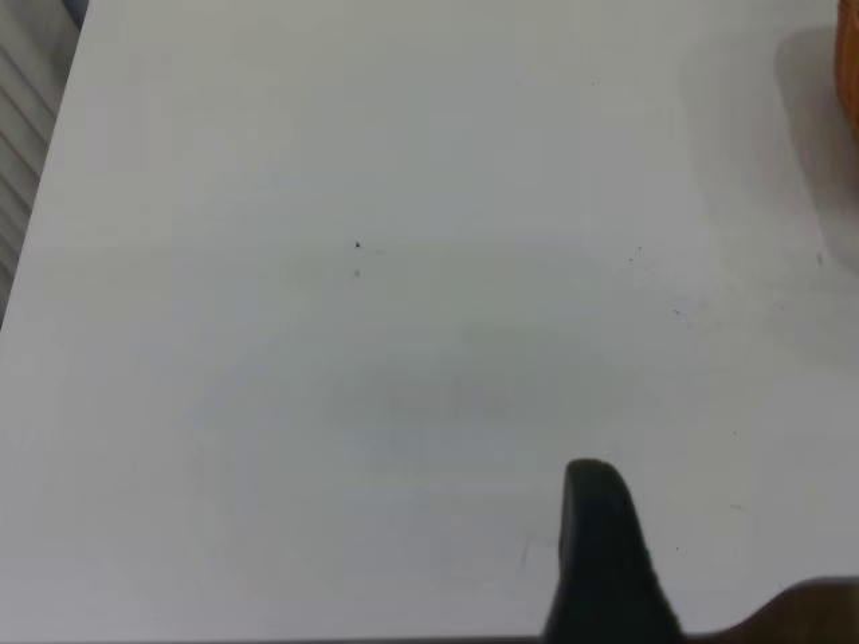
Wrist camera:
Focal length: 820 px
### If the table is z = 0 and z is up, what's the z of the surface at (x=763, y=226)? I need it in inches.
0.0

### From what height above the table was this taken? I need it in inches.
16.7

